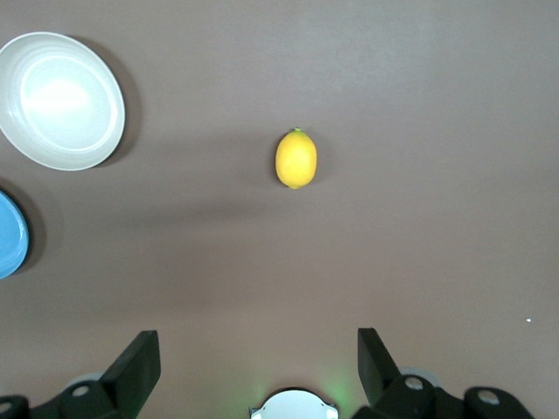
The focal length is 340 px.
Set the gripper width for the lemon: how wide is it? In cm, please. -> 7.3
